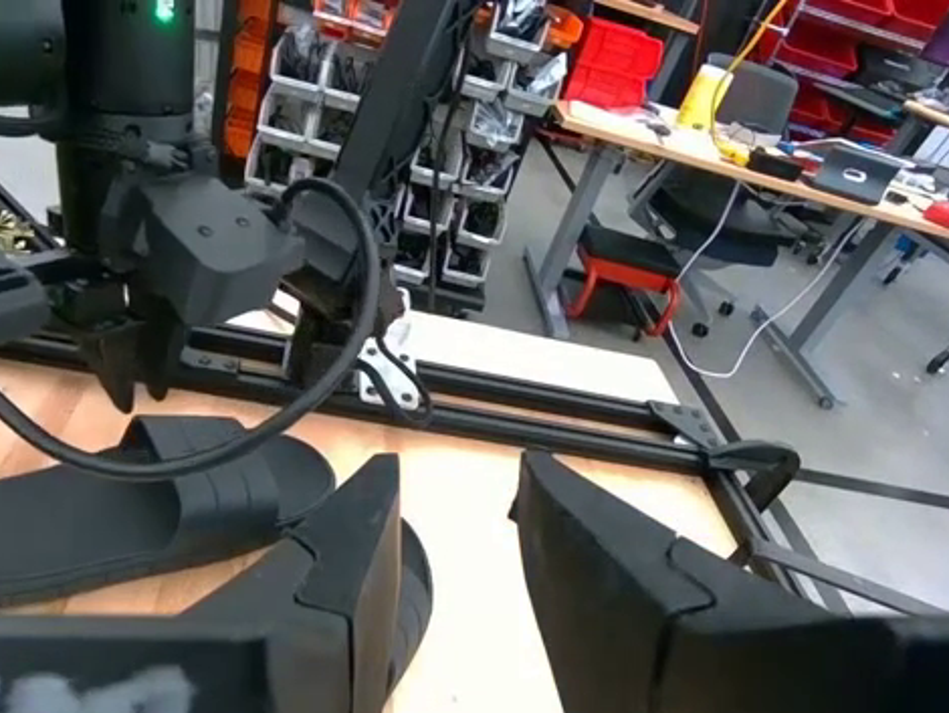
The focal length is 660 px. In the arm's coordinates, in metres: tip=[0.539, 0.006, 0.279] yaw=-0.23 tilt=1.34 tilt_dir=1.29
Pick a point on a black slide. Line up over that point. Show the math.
Black slide: pixel (51, 534)
Going straight down, the gripper lands: below the picture
Gap right in the picture ≈ -0.149 m
Gap up in the picture ≈ 0.167 m
Picture right, in the arm's axes = (cos(yaw), sin(yaw)) = (cos(-0.23), sin(-0.23)) = (0.974, -0.228)
Picture up, in the arm's axes = (-sin(yaw), cos(yaw)) = (0.228, 0.974)
Move = gap right * picture right + gap up * picture up = -0.149 * (0.974, -0.228) + 0.167 * (0.228, 0.974) = (-0.107, 0.197) m
Goal = tip + move = (0.539, 0.006) + (-0.107, 0.197) = (0.432, 0.203) m
Distance to move = sqrt((-0.107)^2 + 0.197^2) = 0.224 m
Lined up already (within 0.02 m)? 0.224 >= 0.02, so no
